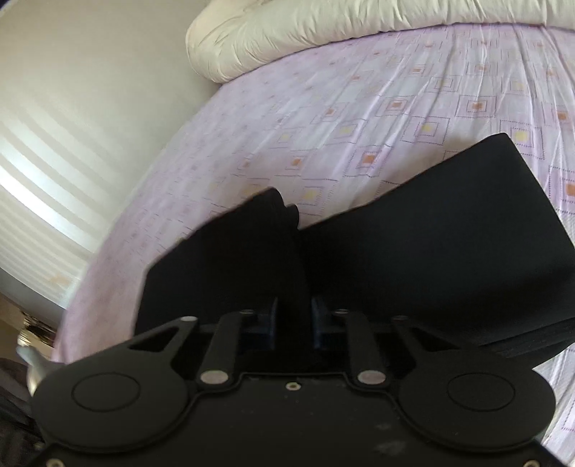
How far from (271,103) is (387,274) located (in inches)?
14.75

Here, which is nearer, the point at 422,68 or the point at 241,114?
the point at 422,68

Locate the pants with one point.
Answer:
(259, 259)

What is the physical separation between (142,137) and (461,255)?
1562mm

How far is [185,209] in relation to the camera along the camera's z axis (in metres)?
0.373

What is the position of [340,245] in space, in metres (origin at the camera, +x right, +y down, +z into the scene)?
(0.027, 0.003, 0.165)

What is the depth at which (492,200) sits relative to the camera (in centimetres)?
11.9

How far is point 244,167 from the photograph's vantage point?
13.17 inches

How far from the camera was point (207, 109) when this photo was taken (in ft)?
2.186

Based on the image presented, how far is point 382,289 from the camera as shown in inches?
5.43

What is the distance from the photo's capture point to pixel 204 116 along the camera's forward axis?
0.632m

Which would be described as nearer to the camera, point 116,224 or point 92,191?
point 116,224

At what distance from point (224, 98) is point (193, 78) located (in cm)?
100.7

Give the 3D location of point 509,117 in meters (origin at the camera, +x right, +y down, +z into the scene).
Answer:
(0.175, -0.102, 0.156)

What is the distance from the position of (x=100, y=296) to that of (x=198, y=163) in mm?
322

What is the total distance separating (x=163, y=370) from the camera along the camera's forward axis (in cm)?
5.6

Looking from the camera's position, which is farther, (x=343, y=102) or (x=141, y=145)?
(x=141, y=145)

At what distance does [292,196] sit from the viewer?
249mm
